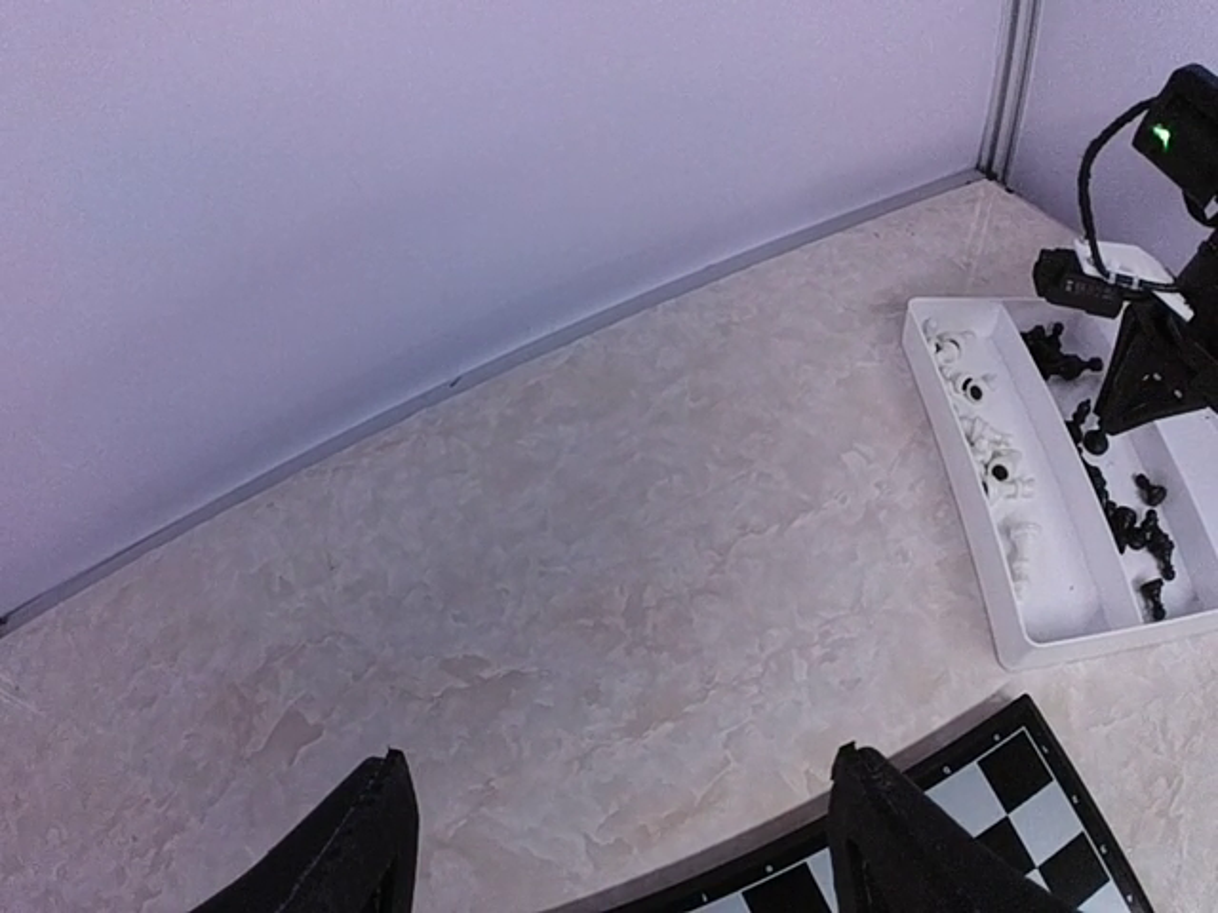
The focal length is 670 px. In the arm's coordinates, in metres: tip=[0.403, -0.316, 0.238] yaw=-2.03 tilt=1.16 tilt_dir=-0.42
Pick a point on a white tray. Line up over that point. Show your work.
White tray: pixel (1076, 609)
Going straight down, the gripper lands at: (665, 884)
Offset right in the picture ≈ 0.246 m
Offset up in the picture ≈ 0.112 m
Picture right, in the arm's axes = (cos(yaw), sin(yaw)) = (cos(-2.03), sin(-2.03)) = (-0.443, -0.896)
Picture up, in the arm's axes = (-sin(yaw), cos(yaw)) = (0.896, -0.443)
Move = offset right * picture right + offset up * picture up = 0.246 * (-0.443, -0.896) + 0.112 * (0.896, -0.443) = (-0.009, -0.270) m
New position = tip + move = (0.403, -0.316) + (-0.009, -0.270) = (0.394, -0.586) m
Length of the move = sqrt((-0.009)^2 + (-0.270)^2) = 0.270 m
Already lined up (within 0.02 m)? 0.270 >= 0.02, so no
